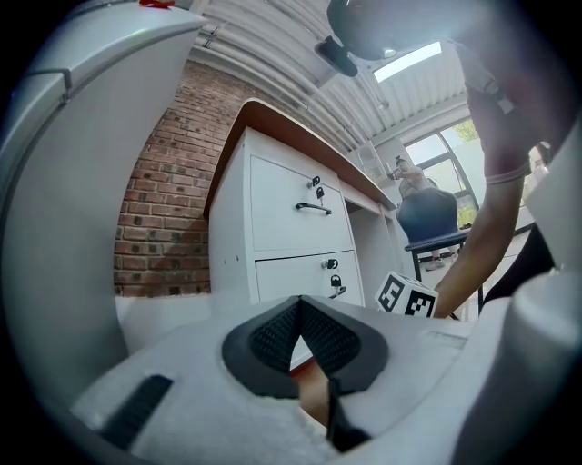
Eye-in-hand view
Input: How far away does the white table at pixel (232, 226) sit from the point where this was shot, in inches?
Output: approximately 9.6 in
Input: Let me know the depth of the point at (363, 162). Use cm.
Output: approximately 169.3 cm
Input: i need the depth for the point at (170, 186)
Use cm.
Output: approximately 54.0 cm
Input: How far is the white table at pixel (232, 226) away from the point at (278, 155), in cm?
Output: approximately 18.1 cm
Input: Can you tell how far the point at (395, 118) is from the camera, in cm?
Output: approximately 195.6 cm
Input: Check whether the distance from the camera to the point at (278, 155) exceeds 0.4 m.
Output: no
